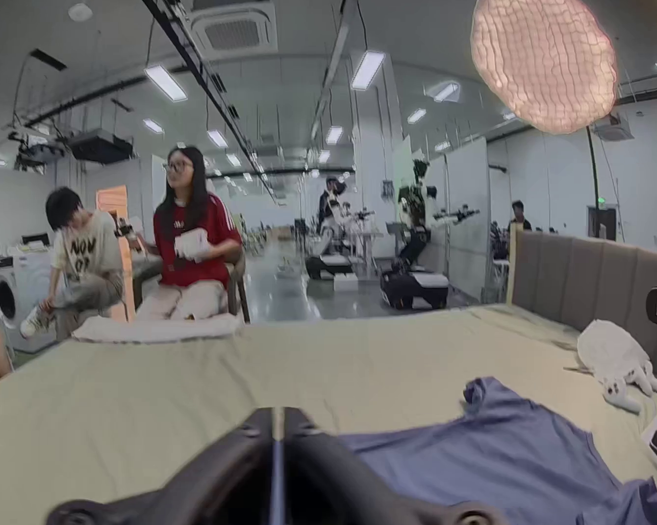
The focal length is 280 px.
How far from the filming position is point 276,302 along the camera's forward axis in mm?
3145

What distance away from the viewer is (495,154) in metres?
7.209

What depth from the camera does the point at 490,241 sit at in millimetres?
2618

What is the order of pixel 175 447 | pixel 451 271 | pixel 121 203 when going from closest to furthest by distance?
pixel 175 447
pixel 451 271
pixel 121 203

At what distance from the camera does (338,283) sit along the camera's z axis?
11.742 ft

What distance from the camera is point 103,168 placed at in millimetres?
5312

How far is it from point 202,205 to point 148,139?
6.928 metres

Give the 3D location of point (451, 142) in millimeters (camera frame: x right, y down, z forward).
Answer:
(3660, -3477, 7237)

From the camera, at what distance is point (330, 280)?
4.074 m

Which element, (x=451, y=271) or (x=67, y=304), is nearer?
(x=67, y=304)

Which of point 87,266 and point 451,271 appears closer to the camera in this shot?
point 87,266

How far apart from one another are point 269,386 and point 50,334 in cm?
136.2

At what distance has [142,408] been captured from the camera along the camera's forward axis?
1.393 ft

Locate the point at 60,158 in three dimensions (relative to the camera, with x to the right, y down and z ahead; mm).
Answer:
(-6478, -2910, 4413)

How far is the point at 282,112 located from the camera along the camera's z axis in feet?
22.647

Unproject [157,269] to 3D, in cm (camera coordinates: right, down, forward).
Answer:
(-90.8, 2.1, 129.6)

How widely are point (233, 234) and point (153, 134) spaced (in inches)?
277.85

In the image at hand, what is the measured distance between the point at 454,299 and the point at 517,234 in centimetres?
203.3

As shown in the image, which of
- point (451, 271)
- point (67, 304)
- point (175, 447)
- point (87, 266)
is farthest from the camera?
point (451, 271)

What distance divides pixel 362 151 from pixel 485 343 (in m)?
5.798

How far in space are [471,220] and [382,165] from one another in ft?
11.275

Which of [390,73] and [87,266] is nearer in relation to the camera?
[87,266]

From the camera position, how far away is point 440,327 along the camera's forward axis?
37.35 inches
